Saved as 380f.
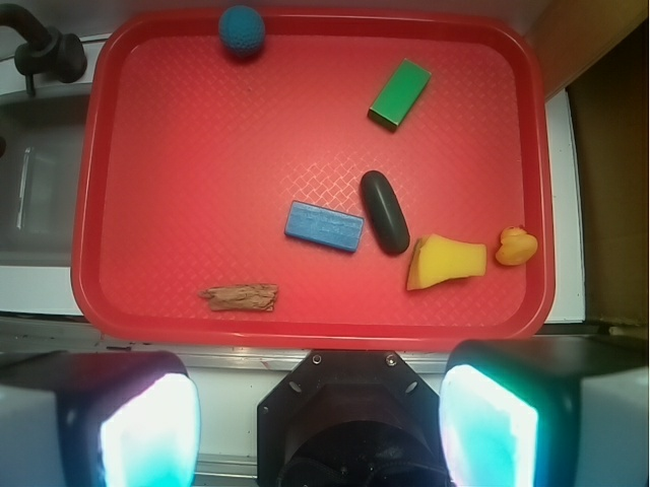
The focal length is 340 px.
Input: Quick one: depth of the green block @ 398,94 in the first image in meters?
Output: ~0.296 metres
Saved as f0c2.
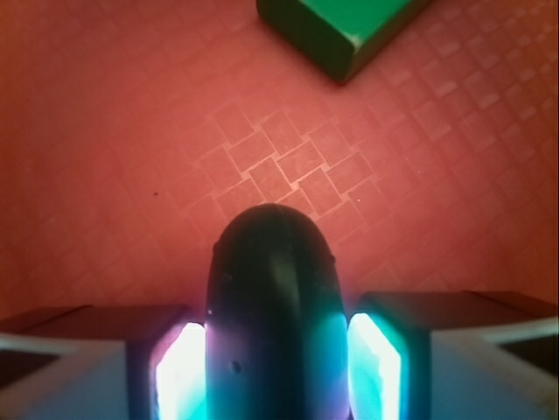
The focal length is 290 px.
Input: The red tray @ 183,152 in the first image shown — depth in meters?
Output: ~0.301 metres
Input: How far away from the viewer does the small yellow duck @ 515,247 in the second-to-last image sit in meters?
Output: ~0.274 metres
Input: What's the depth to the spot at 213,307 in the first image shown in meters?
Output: ~0.285 metres
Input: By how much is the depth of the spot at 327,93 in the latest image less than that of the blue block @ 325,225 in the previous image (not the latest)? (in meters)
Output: 0.201 metres
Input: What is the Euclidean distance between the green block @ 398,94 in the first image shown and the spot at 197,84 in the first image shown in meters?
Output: ~0.185 metres
